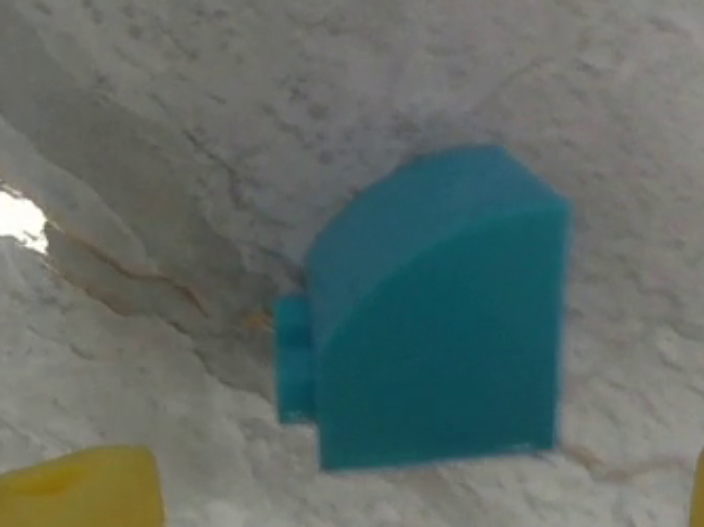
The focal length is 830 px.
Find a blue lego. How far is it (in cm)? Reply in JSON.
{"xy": [418, 342], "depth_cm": 9.3}
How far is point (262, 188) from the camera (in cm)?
11.7
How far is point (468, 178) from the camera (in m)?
0.107
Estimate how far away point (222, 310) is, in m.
0.121
